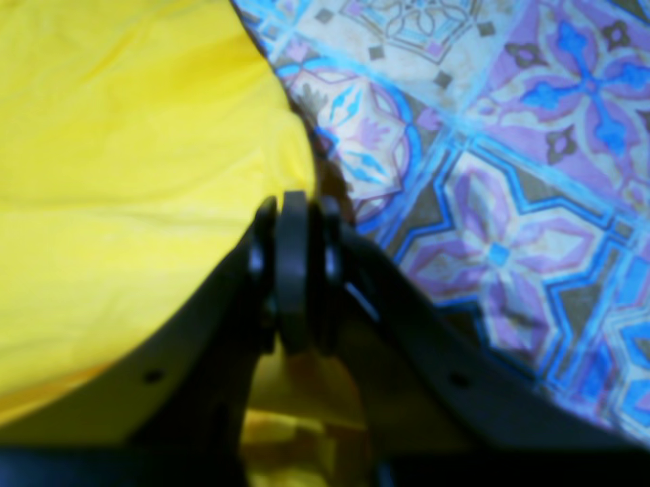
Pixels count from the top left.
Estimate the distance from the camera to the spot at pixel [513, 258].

161mm

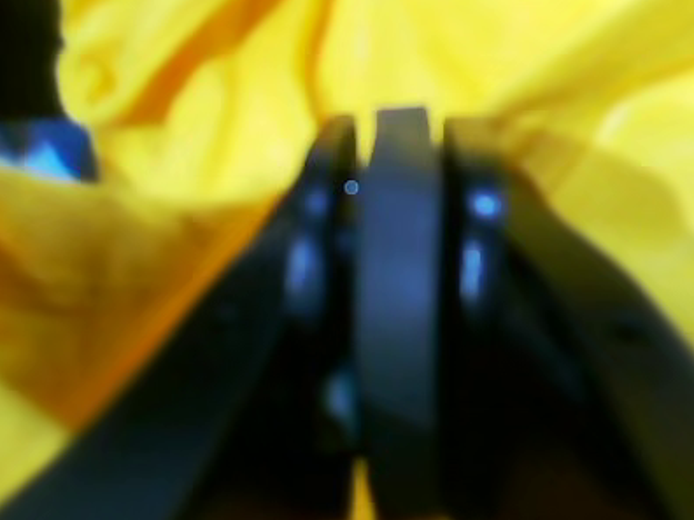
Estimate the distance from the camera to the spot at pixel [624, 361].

77mm

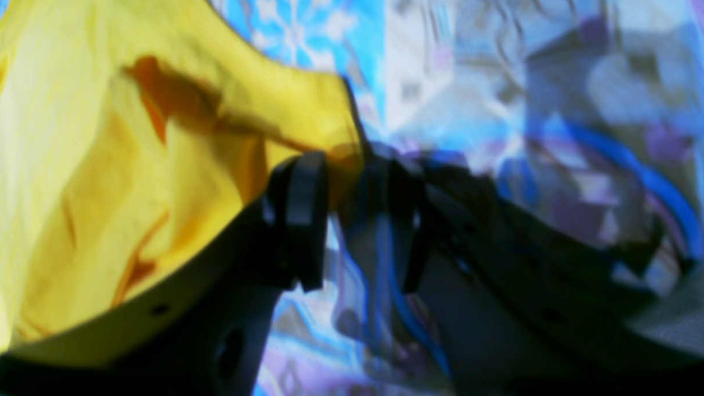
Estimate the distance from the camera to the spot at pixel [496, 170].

103mm

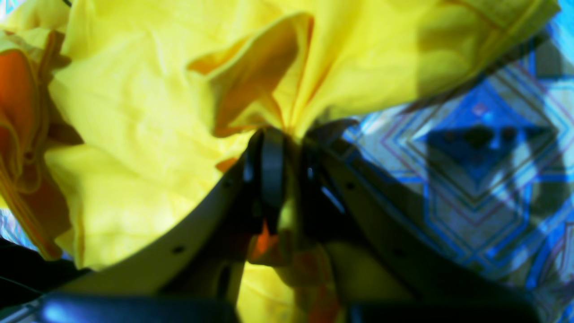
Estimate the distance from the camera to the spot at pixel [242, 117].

112mm

